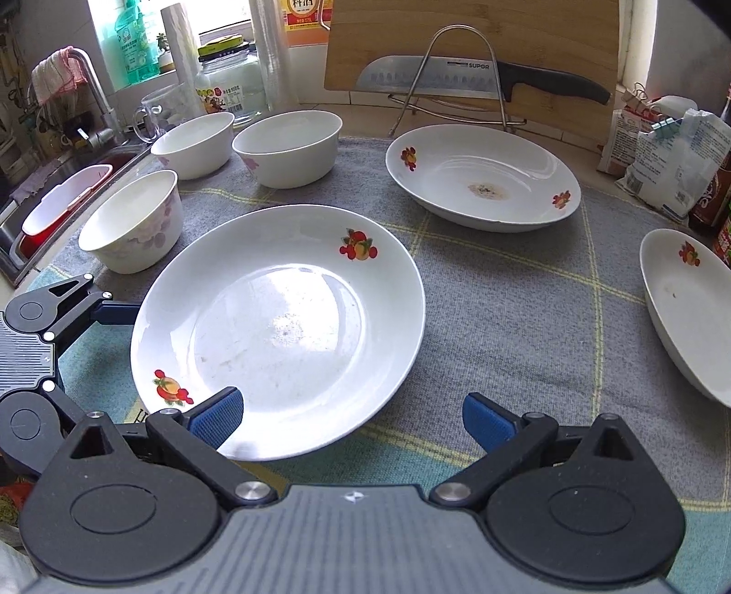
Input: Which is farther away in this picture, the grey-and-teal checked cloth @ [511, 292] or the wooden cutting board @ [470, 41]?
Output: The wooden cutting board.
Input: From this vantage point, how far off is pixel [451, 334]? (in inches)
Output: ~7.9 inches.
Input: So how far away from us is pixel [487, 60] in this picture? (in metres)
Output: ~0.269 metres.
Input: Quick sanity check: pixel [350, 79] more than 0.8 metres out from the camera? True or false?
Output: False.
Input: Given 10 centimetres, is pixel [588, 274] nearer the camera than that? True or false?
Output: False.
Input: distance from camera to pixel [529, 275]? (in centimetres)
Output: ~22.4 centimetres.
